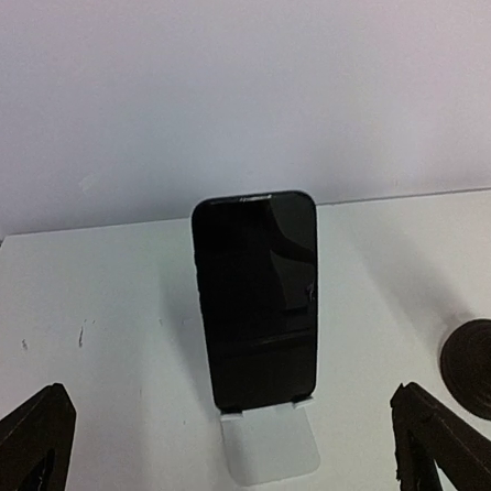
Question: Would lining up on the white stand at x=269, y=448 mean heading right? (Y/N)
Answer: Y

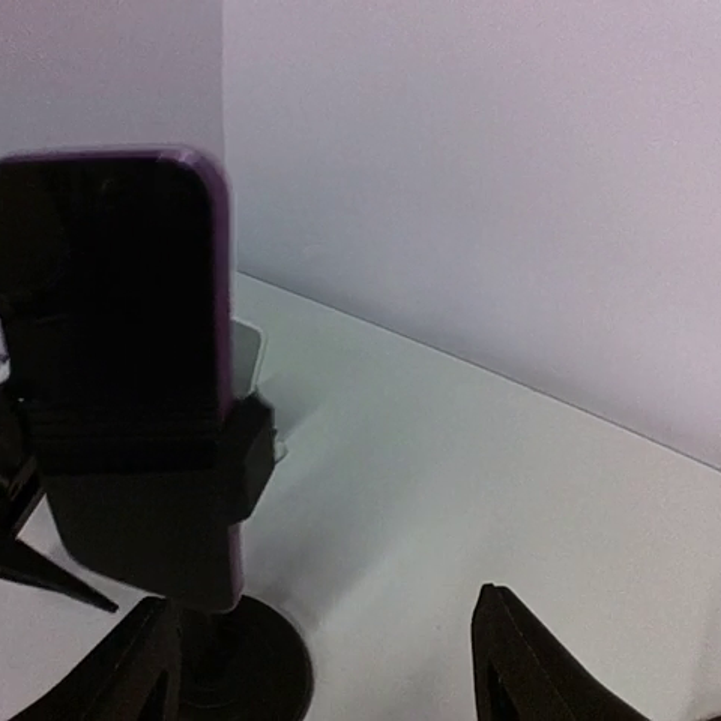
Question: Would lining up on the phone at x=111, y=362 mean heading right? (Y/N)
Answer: N

